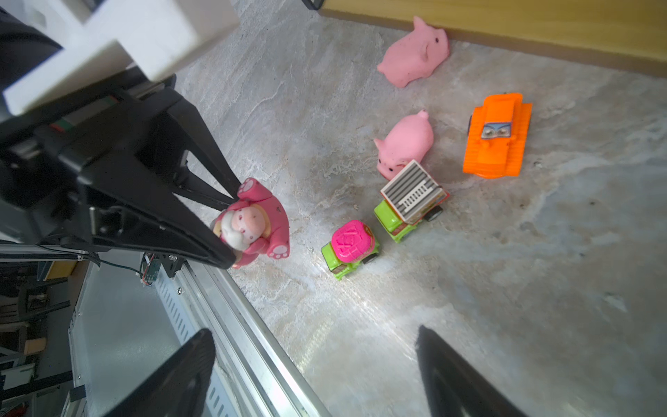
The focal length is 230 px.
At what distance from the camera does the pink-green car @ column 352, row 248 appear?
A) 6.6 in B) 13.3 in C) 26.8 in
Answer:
A
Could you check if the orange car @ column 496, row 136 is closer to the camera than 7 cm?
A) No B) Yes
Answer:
A
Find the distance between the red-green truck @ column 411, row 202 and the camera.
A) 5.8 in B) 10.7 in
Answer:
A
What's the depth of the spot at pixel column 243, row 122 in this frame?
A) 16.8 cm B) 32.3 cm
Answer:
B
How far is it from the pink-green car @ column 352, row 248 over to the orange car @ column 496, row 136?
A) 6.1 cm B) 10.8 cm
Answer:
B
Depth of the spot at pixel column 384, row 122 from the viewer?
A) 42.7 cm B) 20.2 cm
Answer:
B
